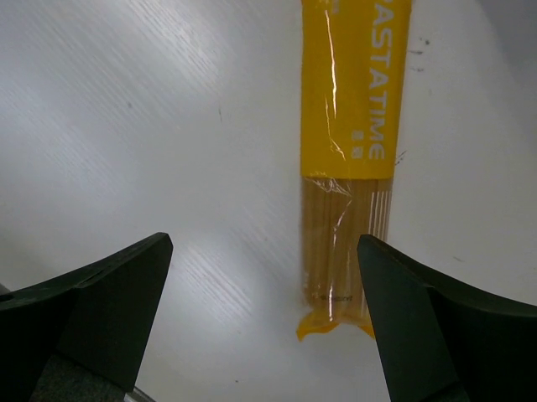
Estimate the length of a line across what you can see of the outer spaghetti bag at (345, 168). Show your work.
Actual size ≈ 7.5 cm
Endpoints: (301, 168), (393, 170)
Size in pixels = sqrt((393 - 301)^2 + (170 - 168)^2) = 92 px
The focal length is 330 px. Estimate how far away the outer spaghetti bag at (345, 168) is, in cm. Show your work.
Distance = focal length * actual size / size in pixels = 330 * 7.5 / 92 = 26.9 cm
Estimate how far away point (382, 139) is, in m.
0.257
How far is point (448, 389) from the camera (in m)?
0.075
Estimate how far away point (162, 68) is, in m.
0.259
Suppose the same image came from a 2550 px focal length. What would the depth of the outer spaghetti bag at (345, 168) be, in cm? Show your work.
Distance = focal length * actual size / size in pixels = 2550 * 7.5 / 92 = 207.9 cm
